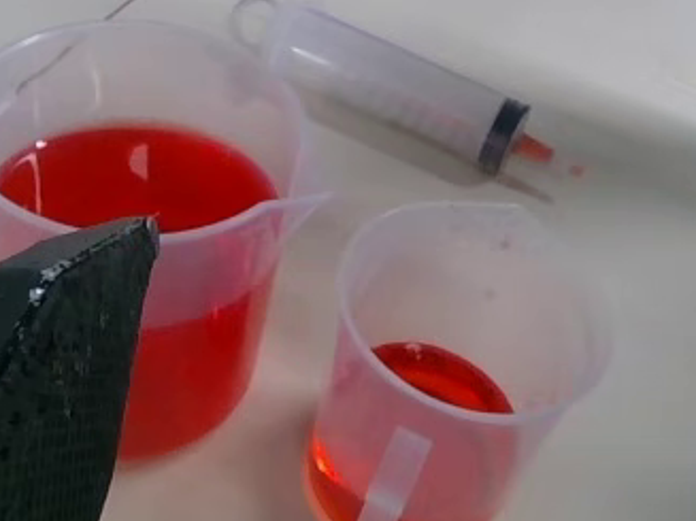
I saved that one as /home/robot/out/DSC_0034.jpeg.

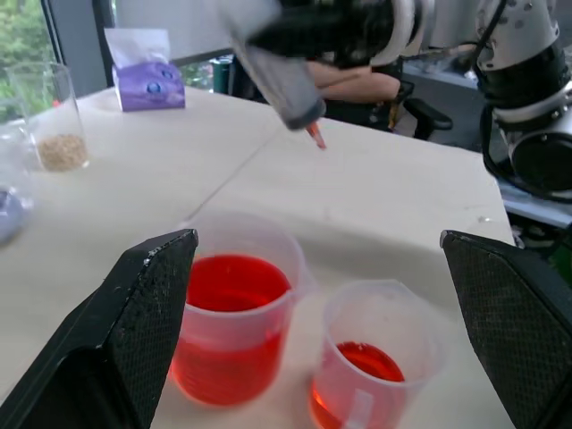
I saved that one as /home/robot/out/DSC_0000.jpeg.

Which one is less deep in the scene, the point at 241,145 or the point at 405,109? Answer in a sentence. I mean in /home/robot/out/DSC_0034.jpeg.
The point at 241,145 sits closer.
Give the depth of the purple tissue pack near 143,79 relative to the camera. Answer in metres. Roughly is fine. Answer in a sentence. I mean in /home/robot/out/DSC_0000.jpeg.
Its depth is about 0.63 meters.
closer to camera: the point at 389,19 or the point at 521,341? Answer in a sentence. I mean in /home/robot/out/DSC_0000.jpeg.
The point at 521,341 is closer.
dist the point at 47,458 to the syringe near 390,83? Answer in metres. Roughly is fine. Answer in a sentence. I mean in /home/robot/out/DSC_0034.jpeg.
My estimate is 0.34 meters.
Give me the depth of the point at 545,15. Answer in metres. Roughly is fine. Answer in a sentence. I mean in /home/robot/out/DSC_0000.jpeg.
The depth is 0.24 meters.
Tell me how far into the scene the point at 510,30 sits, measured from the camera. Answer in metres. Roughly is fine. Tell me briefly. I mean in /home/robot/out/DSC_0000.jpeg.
About 0.25 meters from the camera.
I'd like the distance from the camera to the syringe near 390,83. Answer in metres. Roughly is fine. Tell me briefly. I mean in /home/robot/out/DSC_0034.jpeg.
Approximately 0.40 meters.
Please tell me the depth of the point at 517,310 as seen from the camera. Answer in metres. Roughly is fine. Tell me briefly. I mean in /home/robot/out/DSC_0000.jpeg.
Maybe 0.07 meters.
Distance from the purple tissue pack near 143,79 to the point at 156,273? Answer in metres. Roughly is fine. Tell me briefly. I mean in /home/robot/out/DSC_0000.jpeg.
Around 0.65 meters.
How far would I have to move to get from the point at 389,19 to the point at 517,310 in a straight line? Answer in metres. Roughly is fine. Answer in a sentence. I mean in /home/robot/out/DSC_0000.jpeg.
It's about 0.21 meters.
